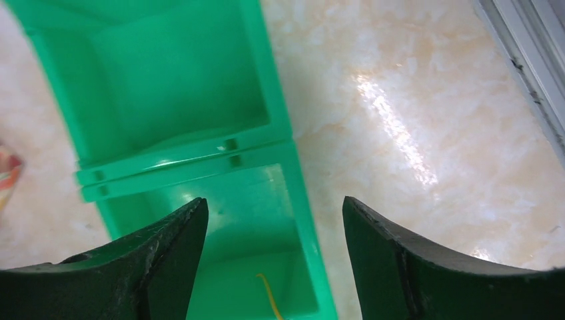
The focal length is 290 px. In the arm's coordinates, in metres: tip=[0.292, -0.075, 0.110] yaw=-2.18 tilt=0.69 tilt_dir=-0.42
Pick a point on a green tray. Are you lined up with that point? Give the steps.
Green tray: at (159, 68)
Where the gripper would land if lowered straight down: (294, 165)
Error right in the image: about -0.112 m
Error up in the image: about 0.079 m
Image right, in the arm's axes = (cos(yaw), sin(yaw)) = (cos(-2.18), sin(-2.18)) = (-0.572, -0.820)
Image up, in the arm's axes = (-sin(yaw), cos(yaw)) = (0.820, -0.572)
Move = error right * image right + error up * image up = -0.112 * (-0.572, -0.820) + 0.079 * (0.820, -0.572) = (0.129, 0.047) m
Goal = tip + move = (0.292, -0.075) + (0.129, 0.047) = (0.421, -0.028) m
Length of the move = sqrt(0.129^2 + 0.047^2) = 0.137 m
Lined up (within 0.02 m)? 0.137 >= 0.02, so no
